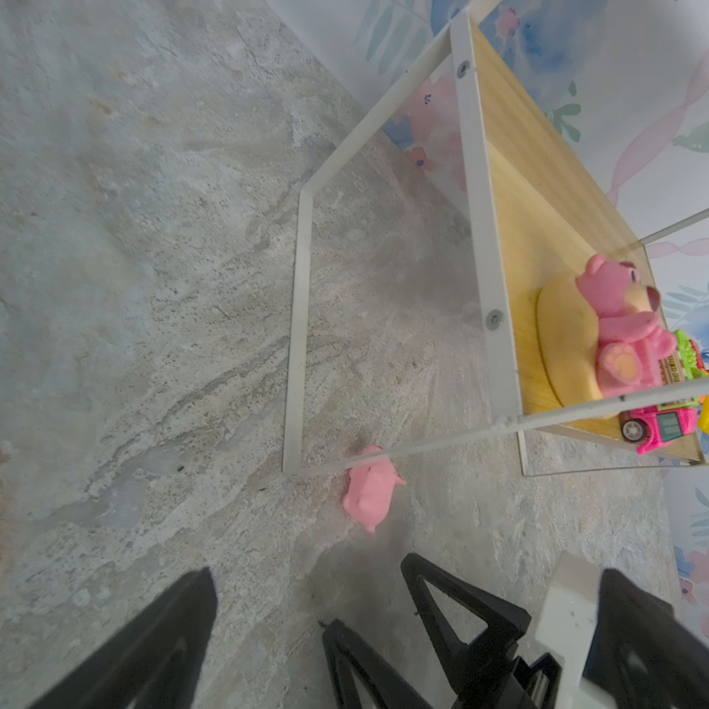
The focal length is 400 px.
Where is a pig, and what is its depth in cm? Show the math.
Pixel: (371, 491)
Opposite edges: (349, 478), (390, 502)
Size in pixels = sqrt((390 - 349)^2 + (502 - 478)^2) = 48 px
Physical size: about 3.4 cm
Distance = focal length * physical size / size in pixels = 400 * 3.4 / 48 = 28.3 cm
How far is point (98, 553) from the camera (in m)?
0.173
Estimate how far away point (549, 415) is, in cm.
12.6
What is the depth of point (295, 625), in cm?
22.3
